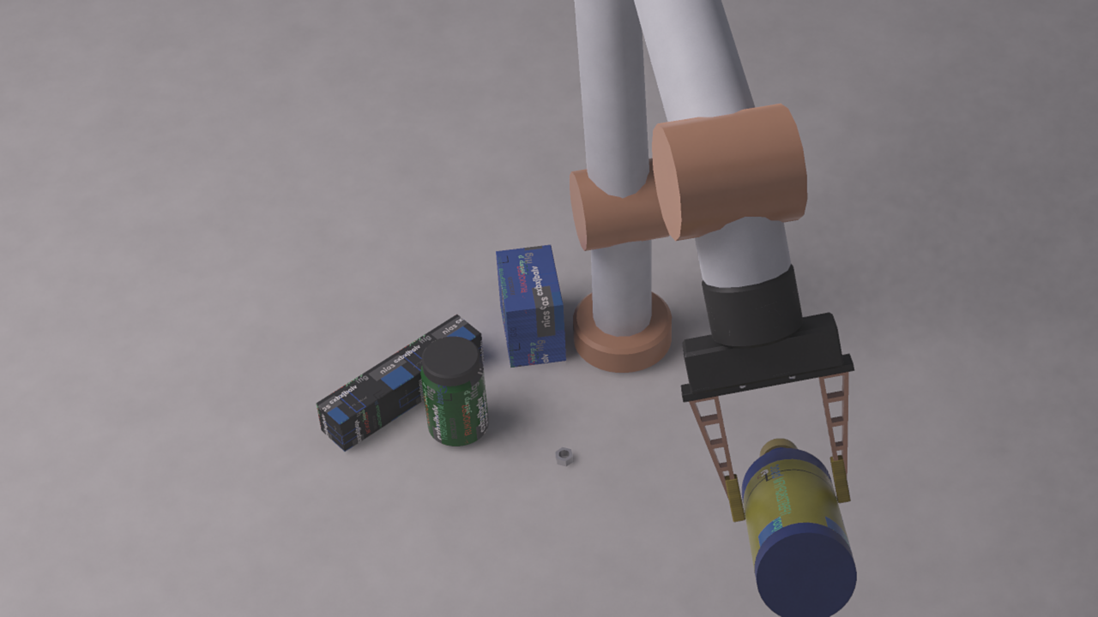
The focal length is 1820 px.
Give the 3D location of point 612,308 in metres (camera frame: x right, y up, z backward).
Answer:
(0.063, 0.000, -1.826)

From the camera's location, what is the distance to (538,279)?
184.6 cm

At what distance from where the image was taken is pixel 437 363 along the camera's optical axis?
1739 millimetres

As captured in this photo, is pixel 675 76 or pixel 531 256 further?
pixel 531 256

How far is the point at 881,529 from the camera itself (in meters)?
1.71

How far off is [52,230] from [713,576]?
87.3cm

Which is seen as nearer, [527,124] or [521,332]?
[521,332]

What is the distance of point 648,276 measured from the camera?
1.81m

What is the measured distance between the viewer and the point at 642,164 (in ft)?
5.64

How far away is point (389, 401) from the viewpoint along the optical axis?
5.927 ft

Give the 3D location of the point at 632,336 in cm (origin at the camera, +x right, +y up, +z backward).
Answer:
(8.5, -2.8, -185.0)

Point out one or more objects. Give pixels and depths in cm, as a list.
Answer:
- nut (564, 452): 178.3 cm

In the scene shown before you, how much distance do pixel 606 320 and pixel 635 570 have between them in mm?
280

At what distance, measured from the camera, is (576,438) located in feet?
5.91

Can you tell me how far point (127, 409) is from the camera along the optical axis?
185.5cm

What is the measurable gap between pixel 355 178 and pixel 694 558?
2.177 feet

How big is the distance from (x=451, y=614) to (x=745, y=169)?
0.65 metres

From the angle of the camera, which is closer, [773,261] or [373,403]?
[773,261]
